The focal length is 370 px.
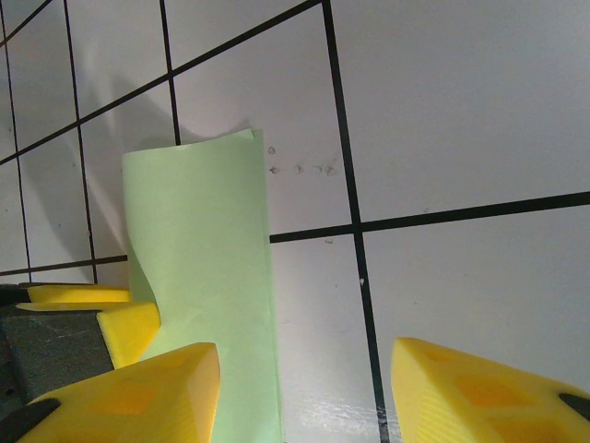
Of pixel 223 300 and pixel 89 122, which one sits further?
pixel 89 122

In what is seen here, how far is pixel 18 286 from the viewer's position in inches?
8.01

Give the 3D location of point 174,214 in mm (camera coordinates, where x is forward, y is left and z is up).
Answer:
(209, 69, 6)

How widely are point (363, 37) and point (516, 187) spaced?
83 millimetres

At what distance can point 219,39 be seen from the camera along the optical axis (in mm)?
186

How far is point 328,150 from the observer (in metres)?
0.16

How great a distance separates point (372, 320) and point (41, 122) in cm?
29.6

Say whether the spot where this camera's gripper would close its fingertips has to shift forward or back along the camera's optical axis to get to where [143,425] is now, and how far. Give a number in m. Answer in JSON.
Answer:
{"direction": "back", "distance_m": 0.036}

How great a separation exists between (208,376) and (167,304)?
0.467 feet

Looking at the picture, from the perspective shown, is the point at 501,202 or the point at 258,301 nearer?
the point at 501,202

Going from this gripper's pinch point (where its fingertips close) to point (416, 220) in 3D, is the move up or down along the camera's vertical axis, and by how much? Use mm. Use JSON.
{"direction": "up", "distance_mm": 36}

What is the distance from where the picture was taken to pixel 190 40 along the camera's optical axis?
0.20 m

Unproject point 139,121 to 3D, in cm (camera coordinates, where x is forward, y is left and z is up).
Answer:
(22.3, 9.5, 6.4)

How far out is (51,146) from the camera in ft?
0.92

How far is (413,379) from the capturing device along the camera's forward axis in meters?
0.08

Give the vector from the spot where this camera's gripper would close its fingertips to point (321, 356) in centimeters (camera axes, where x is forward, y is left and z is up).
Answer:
(7.0, -1.0, -2.4)

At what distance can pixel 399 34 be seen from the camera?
0.14 metres

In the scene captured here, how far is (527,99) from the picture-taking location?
11.8 centimetres

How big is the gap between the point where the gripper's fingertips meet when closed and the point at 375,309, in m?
0.06

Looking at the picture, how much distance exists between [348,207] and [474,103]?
6.0 centimetres

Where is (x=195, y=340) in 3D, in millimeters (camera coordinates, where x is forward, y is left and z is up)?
(205, 56, -65)

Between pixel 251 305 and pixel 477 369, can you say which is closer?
pixel 477 369

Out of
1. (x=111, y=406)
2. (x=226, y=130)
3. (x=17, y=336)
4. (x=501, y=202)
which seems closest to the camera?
(x=111, y=406)

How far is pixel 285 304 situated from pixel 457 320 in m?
0.07

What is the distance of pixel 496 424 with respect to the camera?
0.06 metres

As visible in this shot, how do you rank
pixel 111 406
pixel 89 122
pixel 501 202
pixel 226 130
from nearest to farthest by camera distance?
1. pixel 111 406
2. pixel 501 202
3. pixel 226 130
4. pixel 89 122

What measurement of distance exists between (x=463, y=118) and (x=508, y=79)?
1.8 cm
